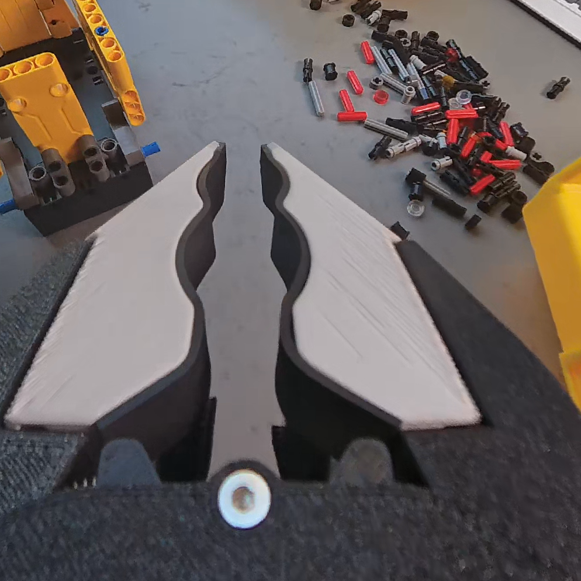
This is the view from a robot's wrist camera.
How far from the camera would you say the point at (101, 256) is? Answer: 88 mm.
How far is the point at (202, 28) from where the picture was taken? Answer: It's about 264 mm away.
Estimate the distance from the camera to the point at (13, 44). Answer: The depth is 202 mm.
The point at (10, 90) and the point at (180, 356): which is further from the camera? Answer: The point at (10, 90), I'd say.
What's the range from the camera to the point at (87, 295)? Answer: Estimated at 81 mm.
